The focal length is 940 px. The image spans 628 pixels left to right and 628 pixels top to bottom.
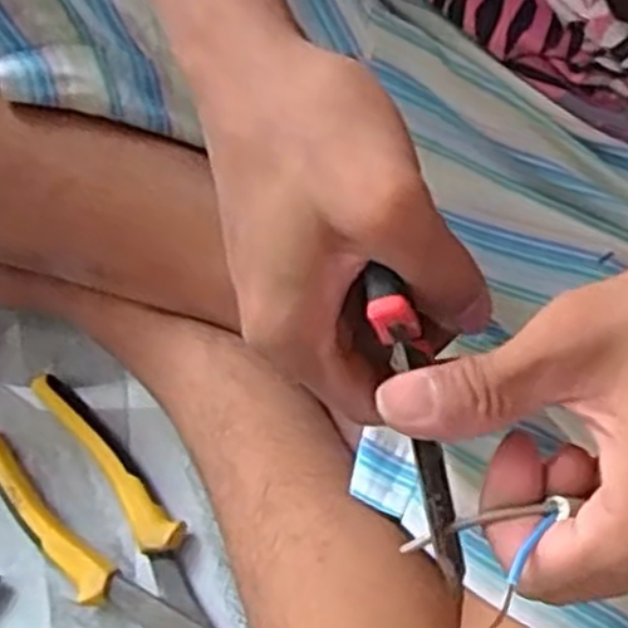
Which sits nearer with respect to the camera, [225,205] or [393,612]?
[225,205]

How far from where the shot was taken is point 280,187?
0.27 meters

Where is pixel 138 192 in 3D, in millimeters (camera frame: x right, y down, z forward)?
(-74, -51, 432)

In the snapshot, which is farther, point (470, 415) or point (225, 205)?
point (225, 205)

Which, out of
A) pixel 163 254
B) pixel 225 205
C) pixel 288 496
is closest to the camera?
pixel 225 205

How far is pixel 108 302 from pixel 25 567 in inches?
5.48

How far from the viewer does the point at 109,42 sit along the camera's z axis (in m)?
0.44

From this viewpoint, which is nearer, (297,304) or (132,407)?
(297,304)

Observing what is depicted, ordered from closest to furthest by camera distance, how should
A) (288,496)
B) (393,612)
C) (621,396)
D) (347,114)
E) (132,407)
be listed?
(621,396)
(347,114)
(393,612)
(288,496)
(132,407)

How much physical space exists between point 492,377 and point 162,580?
27.3 centimetres

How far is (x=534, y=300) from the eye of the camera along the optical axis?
0.35m

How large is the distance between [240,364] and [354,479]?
0.262ft

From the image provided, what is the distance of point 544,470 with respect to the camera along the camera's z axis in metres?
0.25

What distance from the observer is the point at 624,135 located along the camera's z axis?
13.74 inches

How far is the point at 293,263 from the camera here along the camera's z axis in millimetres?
268

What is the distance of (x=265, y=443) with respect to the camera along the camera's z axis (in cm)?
40.5

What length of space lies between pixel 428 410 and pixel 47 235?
247mm

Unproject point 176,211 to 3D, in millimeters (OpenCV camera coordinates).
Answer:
(-59, -44, 437)

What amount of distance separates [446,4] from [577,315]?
6.78 inches

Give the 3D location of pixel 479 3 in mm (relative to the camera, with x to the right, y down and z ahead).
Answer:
(63, -116, 362)

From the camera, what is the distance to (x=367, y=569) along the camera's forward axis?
14.04 inches

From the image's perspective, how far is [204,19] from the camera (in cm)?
28.2
